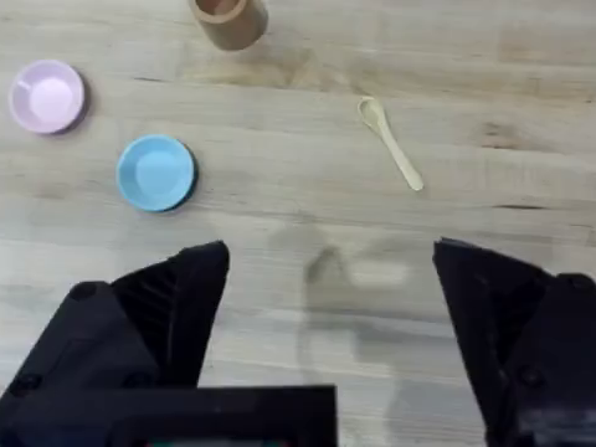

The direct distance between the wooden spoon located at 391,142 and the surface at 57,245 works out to 35.9 cm.
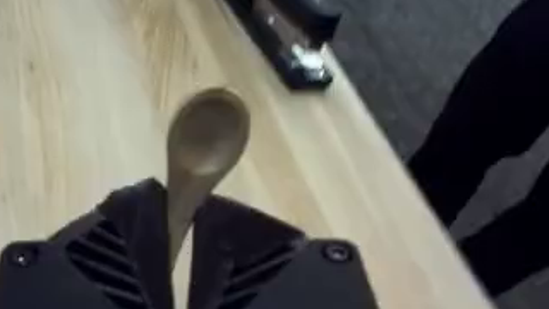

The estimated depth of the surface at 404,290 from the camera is 38.4 cm.
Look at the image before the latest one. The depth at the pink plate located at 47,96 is 49.6 cm.
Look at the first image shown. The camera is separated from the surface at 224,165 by 47.5 cm.
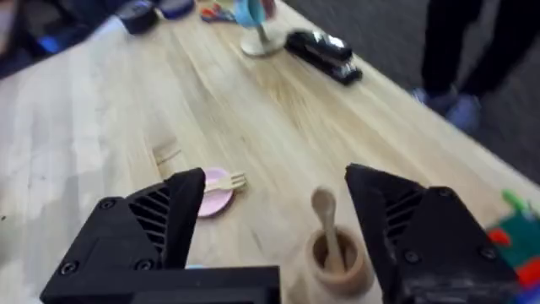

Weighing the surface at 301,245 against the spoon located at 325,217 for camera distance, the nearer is the spoon located at 325,217.
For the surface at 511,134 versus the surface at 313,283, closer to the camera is the surface at 313,283.
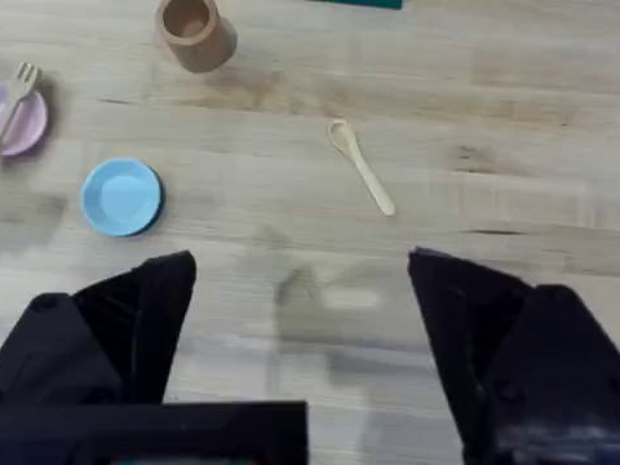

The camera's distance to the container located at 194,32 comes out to 46.4 cm.
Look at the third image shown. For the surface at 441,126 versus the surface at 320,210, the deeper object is the surface at 441,126.
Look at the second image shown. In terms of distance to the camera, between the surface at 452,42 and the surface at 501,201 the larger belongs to the surface at 452,42.
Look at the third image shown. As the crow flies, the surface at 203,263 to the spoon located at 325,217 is 18.1 cm.
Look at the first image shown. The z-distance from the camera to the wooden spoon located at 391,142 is 45.4 cm.
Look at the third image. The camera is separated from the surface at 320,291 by 34.4 cm.
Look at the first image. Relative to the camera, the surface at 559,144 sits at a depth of 44.2 cm.
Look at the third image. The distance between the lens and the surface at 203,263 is 39.4 cm.
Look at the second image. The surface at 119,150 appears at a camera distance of 38.0 cm.
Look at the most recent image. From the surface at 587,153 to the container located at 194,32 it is 40.8 cm.
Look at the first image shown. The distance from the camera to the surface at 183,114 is 48.4 cm.
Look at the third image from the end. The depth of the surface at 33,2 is 46.0 cm.
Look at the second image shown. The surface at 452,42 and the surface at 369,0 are 38.7 cm apart.
